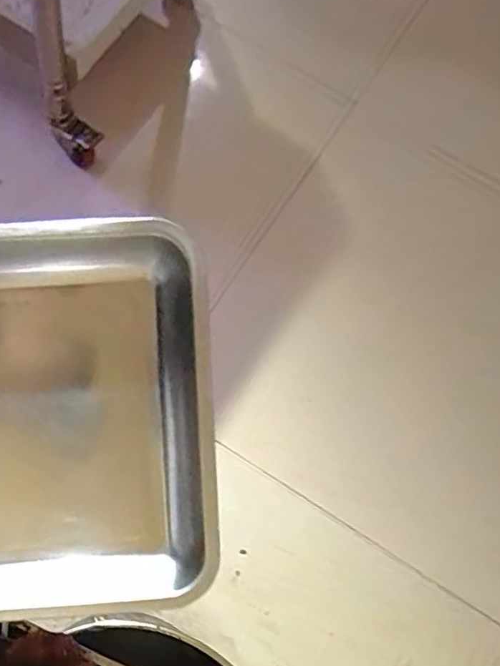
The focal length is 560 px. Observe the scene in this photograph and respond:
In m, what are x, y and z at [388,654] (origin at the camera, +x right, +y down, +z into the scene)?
(0.244, 0.568, 0.949)

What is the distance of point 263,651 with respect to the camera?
0.908 metres

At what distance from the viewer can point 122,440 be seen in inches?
17.56

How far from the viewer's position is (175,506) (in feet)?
1.425

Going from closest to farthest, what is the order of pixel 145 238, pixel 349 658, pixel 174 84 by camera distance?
pixel 145 238
pixel 349 658
pixel 174 84

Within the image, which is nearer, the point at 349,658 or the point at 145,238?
the point at 145,238

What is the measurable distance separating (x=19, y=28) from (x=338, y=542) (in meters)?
1.054

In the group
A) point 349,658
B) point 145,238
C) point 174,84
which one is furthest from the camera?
point 174,84

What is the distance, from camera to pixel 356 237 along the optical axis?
54.75 inches

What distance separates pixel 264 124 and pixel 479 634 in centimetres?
111.1

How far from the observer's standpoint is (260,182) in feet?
4.629

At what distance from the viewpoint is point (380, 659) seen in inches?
37.10

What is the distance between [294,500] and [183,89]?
890mm

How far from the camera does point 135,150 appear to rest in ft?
4.265

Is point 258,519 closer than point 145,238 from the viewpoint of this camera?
No

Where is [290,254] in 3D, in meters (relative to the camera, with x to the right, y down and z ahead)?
(0.072, -0.155, 1.403)

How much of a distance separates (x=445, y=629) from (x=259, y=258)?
2.852ft

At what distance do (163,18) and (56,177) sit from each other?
17.88 inches

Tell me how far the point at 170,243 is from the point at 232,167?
1023mm

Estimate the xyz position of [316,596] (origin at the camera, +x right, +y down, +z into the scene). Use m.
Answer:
(0.121, 0.476, 0.964)

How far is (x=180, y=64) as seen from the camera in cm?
134.8

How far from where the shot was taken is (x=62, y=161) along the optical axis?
1.152 meters

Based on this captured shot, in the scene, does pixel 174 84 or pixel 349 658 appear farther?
pixel 174 84
